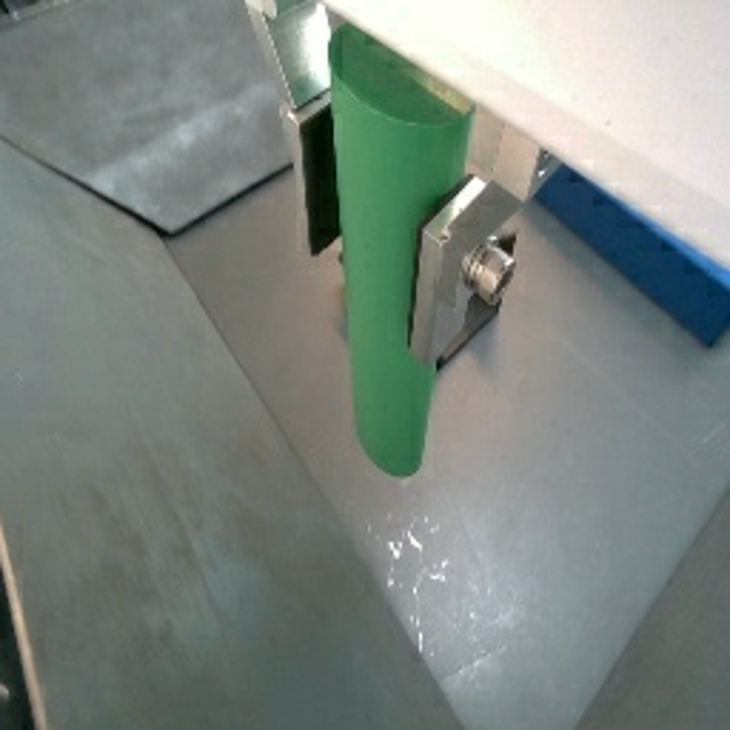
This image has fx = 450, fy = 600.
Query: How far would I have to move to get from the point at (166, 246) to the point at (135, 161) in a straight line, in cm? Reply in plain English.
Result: The point at (166, 246) and the point at (135, 161) sit about 7.7 centimetres from each other.
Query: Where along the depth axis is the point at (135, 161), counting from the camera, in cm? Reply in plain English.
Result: Seen from the camera, the point at (135, 161) lies at a depth of 49.1 centimetres.
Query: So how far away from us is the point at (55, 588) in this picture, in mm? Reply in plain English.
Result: The point at (55, 588) sits 186 millimetres from the camera.
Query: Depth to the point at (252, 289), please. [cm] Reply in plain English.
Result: The distance from the camera to the point at (252, 289) is 46.5 centimetres.
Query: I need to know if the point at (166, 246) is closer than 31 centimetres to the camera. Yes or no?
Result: No
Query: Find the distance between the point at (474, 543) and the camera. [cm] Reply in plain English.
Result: From where the picture was taken, the point at (474, 543) is about 33.1 centimetres away.
